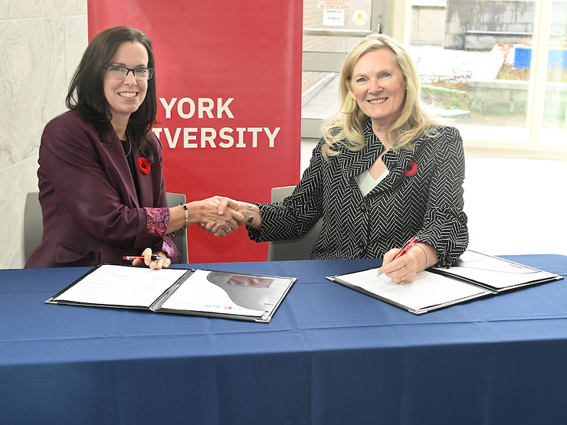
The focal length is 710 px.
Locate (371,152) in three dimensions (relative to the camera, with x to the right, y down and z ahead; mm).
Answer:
(273, -184, 2196)

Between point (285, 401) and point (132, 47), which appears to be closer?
point (285, 401)

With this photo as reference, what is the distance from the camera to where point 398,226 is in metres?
2.15

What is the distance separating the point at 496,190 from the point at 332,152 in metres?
3.90

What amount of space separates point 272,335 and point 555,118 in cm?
645

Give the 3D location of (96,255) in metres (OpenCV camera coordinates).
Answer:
(-0.56, 0.13, 2.13)

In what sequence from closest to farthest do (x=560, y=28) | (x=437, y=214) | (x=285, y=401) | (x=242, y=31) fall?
(x=285, y=401), (x=437, y=214), (x=242, y=31), (x=560, y=28)

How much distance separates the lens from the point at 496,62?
7250 mm

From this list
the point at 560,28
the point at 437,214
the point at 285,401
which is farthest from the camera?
the point at 560,28

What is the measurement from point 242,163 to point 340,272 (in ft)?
4.13

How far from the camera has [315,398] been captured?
1.44m

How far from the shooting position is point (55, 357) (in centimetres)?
137

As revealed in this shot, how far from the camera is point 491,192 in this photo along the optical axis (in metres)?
5.76

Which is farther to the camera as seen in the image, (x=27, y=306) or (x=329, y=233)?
(x=329, y=233)

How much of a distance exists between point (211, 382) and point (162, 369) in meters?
0.10

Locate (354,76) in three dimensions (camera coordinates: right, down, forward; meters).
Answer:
(0.22, -0.43, 2.23)

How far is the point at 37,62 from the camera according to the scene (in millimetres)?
3459

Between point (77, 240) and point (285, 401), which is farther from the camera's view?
point (77, 240)

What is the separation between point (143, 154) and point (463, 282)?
112cm

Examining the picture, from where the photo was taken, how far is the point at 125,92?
2212 millimetres

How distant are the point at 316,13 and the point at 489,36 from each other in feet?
6.32

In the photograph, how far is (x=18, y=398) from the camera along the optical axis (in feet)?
4.46

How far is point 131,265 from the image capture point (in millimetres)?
2004
